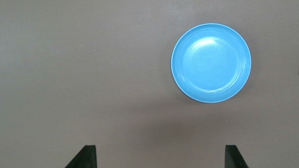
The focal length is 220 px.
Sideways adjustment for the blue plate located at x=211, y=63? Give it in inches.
right: 4.0
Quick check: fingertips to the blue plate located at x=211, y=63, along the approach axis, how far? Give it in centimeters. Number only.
39.6
